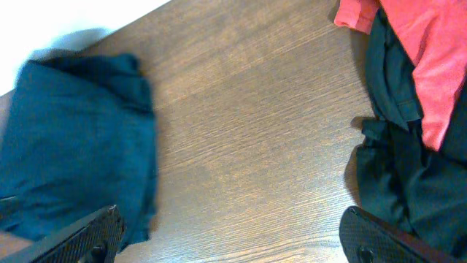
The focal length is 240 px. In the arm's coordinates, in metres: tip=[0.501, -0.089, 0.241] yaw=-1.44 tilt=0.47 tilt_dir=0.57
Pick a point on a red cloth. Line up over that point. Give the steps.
Red cloth: pixel (428, 21)
Where the gripper would land: (269, 154)
Gap right in the picture ≈ 0.172 m
Gap up in the picture ≈ 0.153 m
Picture right, in the arm's axes = (cos(yaw), sin(yaw)) = (cos(-1.44), sin(-1.44)) = (0.130, -0.991)
Picture up, in the arm's axes = (-sin(yaw), cos(yaw)) = (0.991, 0.130)
Move = gap right * picture right + gap up * picture up = 0.172 * (0.130, -0.991) + 0.153 * (0.991, 0.130) = (0.174, -0.151) m
New position = tip + move = (0.501, -0.089) + (0.174, -0.151) = (0.675, -0.240) m
Length of the move = sqrt(0.174^2 + (-0.151)^2) = 0.230 m
Already lined up (within 0.02 m)? 0.230 >= 0.02, so no
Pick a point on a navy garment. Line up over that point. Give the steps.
Navy garment: pixel (78, 166)
Where the gripper would land: (269, 154)
Gap right in the picture ≈ -0.306 m
Gap up in the picture ≈ -0.026 m
Picture right, in the arm's axes = (cos(yaw), sin(yaw)) = (cos(-1.44), sin(-1.44)) = (0.130, -0.991)
Picture up, in the arm's axes = (-sin(yaw), cos(yaw)) = (0.991, 0.130)
Move = gap right * picture right + gap up * picture up = -0.306 * (0.130, -0.991) + (-0.026) * (0.991, 0.130) = (-0.066, 0.300) m
New position = tip + move = (0.501, -0.089) + (-0.066, 0.300) = (0.435, 0.211) m
Length of the move = sqrt((-0.066)^2 + 0.300^2) = 0.307 m
Already lined up (within 0.02 m)? 0.307 >= 0.02, so no
